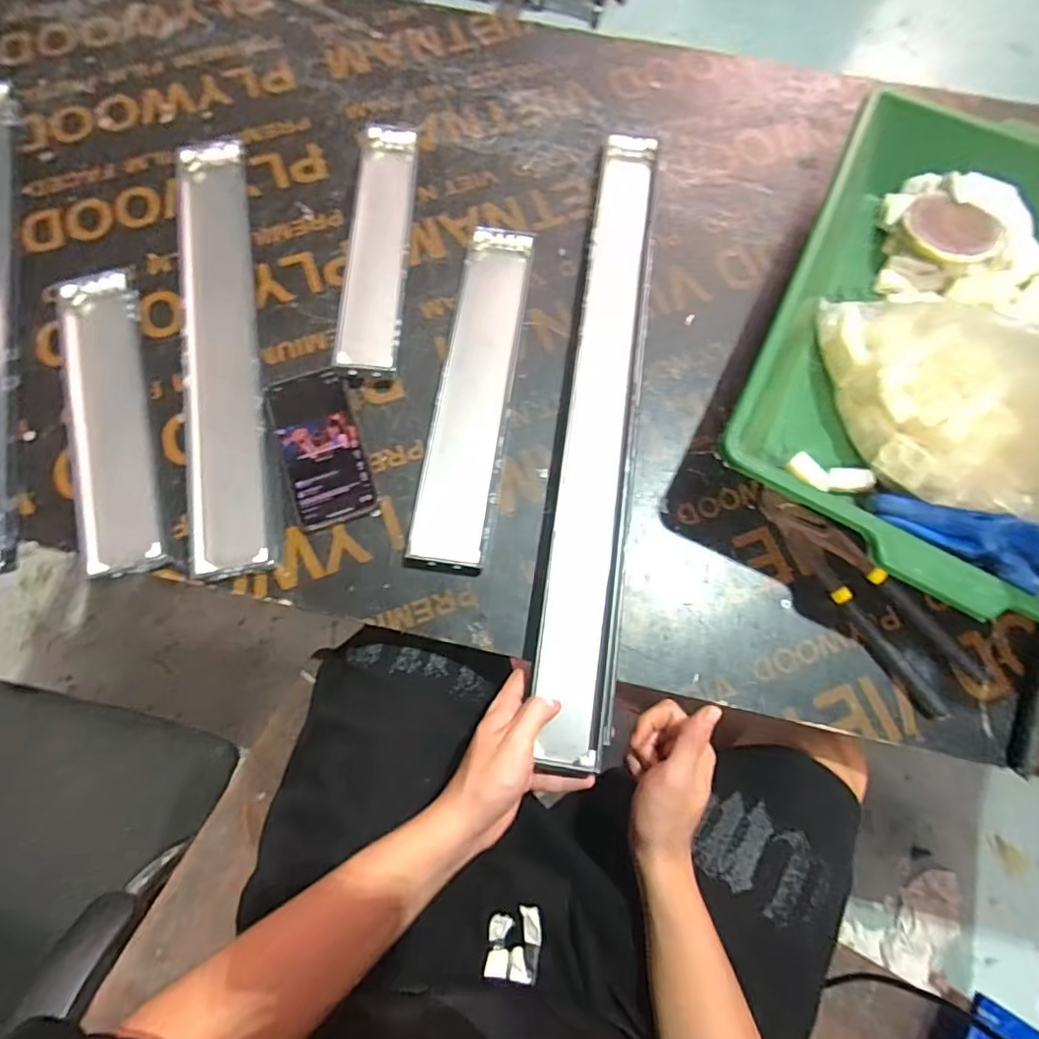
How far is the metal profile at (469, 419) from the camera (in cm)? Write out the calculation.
Edge pixels: (509, 230), (441, 565)
Physical size across the line of sight ≈ 33.8 cm
Size in the image = sqrt((509 - 441)^2 + (565 - 230)^2) = 342 px
Focal length ≈ 570 px
Depth = focal length * physical size / size in the image = 570 * 33.8 / 342 = 56.3 cm
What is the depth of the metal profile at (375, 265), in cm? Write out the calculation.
Edge pixels: (395, 126), (362, 374)
Physical size across the line of sight ≈ 27.0 cm
Size in the image = sqrt((395 - 362)^2 + (374 - 126)^2) = 250 px
Depth = focal length * physical size / size in the image = 570 * 27.0 / 250 = 61.6 cm
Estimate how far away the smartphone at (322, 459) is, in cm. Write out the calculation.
Edge pixels: (300, 375), (343, 522)
Physical size across the line of sight ≈ 14.5 cm
Size in the image = sqrt((343 - 300)^2 + (522 - 375)^2) = 153 px
Depth = focal length * physical size / size in the image = 570 * 14.5 / 153 = 54.0 cm
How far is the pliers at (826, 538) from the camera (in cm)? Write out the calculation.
Edge pixels: (761, 491), (948, 712)
Physical size across the line of sight ≈ 25.7 cm
Size in the image = sqrt((948 - 761)^2 + (712 - 491)^2) = 289 px
Depth = focal length * physical size / size in the image = 570 * 25.7 / 289 = 50.7 cm
